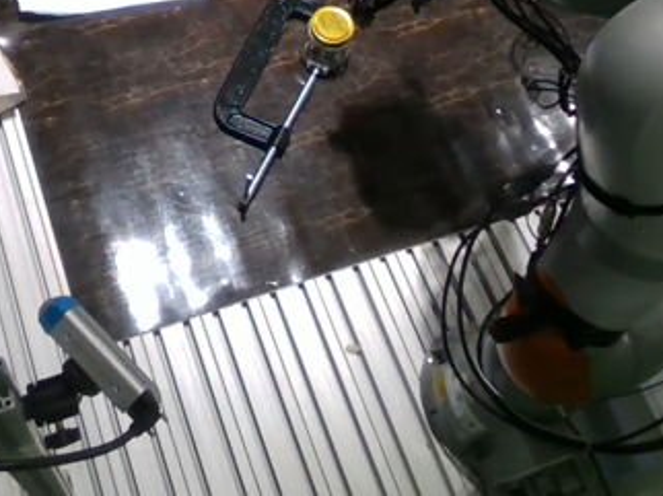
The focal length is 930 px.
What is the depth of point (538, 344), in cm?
94.3
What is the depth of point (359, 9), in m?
1.262
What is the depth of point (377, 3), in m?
1.268
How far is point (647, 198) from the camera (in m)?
0.780
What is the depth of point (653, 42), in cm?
70.7
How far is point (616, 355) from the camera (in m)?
0.922
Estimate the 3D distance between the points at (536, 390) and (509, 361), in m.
0.038
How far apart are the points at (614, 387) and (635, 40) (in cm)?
41.4
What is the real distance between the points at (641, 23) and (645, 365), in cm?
41.4
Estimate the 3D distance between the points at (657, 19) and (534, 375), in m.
0.413
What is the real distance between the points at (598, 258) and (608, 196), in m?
0.086
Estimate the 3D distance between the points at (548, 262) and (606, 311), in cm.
7.4
